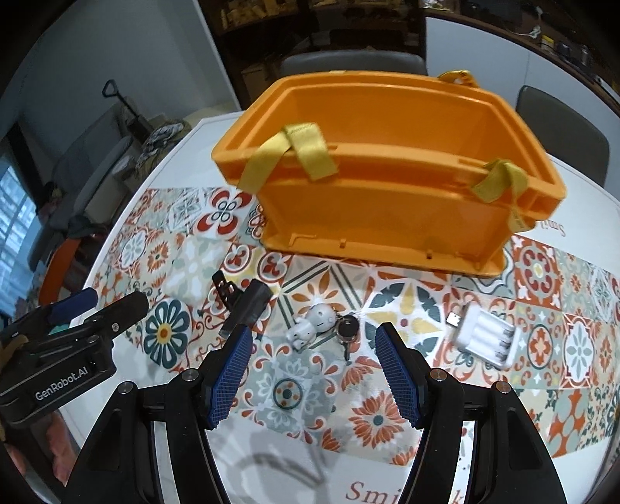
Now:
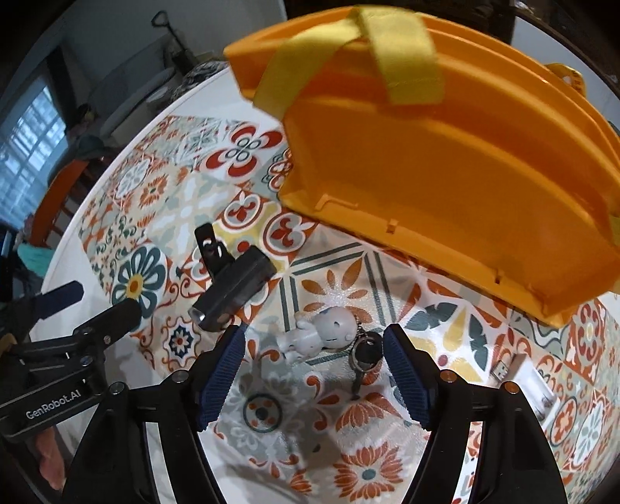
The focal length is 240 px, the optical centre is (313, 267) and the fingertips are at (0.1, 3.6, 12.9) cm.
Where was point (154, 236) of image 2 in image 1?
[171, 292]
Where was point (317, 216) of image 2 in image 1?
[291, 249]
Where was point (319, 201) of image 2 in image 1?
[290, 239]
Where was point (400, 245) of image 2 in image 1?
[352, 254]
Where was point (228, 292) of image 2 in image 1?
[245, 313]
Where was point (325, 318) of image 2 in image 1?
[312, 312]
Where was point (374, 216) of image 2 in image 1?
[329, 240]
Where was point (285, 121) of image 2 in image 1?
[258, 195]
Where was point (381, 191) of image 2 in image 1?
[328, 223]
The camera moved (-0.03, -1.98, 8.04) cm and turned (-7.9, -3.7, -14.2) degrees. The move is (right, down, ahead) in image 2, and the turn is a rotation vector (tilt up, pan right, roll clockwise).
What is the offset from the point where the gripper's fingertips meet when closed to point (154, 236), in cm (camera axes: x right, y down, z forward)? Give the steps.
Same point in image 1: (171, 292)
Lens distortion: too large to triangulate
Depth by eye ≈ 22.3 cm
Right of the camera ≈ -17.8 cm
Down from the camera ≈ -3.4 cm
From the fingertips = (right, down, depth) - fingertips = (-17.8, -3.4, 22.3) - (0.1, 3.6, 12.9) = (-17.9, -7.0, 9.4) cm
Between the fingers? no
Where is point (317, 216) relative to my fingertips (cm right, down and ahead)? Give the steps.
Same point in image 1: (291, 249)
Lens distortion: small
Without the rotation = (291, 249) rotated by (7.9, 3.7, 14.2) degrees = (315, 213)
Shift in y = 213 - 216 = -3 px, too small to triangulate
Depth by eye ≈ 18.2 cm
Right of the camera = (x - centre x) × depth / focal length = (317 - 313) × 18.2 / 240 = 0.3 cm
Down from the camera = (y - centre y) × depth / focal length = (216 - 267) × 18.2 / 240 = -3.9 cm
From the fingertips = (right, down, depth) - fingertips = (0.3, -3.9, 18.2) - (0.1, 3.6, 12.9) = (0.2, -7.5, 5.3) cm
Between the fingers? no
